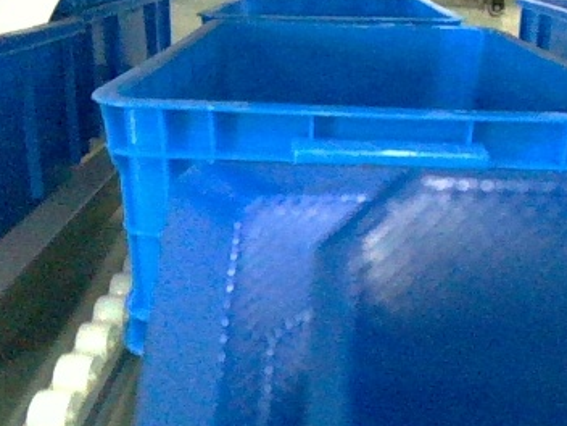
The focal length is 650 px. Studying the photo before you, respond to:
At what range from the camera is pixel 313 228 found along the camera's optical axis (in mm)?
88

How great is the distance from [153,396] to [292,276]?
0.022 meters

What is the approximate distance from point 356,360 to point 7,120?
1.863 ft

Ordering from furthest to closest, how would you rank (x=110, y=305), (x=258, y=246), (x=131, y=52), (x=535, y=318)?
1. (x=131, y=52)
2. (x=110, y=305)
3. (x=258, y=246)
4. (x=535, y=318)

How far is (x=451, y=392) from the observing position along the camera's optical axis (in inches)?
2.34

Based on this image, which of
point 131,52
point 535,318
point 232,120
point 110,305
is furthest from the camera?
point 131,52

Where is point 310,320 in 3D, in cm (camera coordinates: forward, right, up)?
(6.7, 0.3, -1.1)

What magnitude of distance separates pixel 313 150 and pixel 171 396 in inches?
10.37

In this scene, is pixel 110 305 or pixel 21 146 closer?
pixel 110 305

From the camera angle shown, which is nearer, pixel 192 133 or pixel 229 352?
pixel 229 352

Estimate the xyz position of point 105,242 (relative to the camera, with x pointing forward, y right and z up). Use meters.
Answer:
(0.608, -0.161, -0.027)

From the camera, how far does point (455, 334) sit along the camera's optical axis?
6.4 centimetres

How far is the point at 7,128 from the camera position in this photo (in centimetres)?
56.9

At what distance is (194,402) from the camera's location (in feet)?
0.240

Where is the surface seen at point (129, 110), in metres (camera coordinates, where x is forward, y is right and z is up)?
(0.343, -0.079, 0.053)

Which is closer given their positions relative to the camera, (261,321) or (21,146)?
(261,321)

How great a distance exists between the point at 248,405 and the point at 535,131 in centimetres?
30.0

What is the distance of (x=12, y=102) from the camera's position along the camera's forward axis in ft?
1.875

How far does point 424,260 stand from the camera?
0.231 ft

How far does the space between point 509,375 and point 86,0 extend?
80.4 cm

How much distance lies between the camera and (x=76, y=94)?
69.8 centimetres

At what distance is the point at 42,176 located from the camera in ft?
2.114
